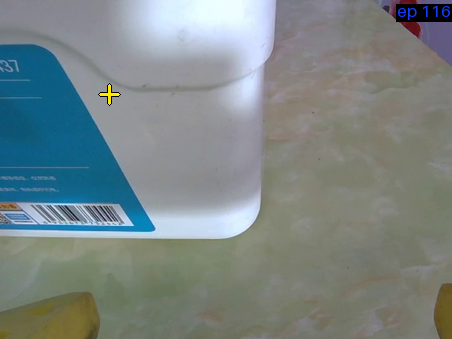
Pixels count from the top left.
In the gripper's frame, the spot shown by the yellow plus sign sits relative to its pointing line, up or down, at 0.052 metres up.
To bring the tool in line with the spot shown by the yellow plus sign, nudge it left.
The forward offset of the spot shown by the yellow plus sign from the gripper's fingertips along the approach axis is 0.028 metres.
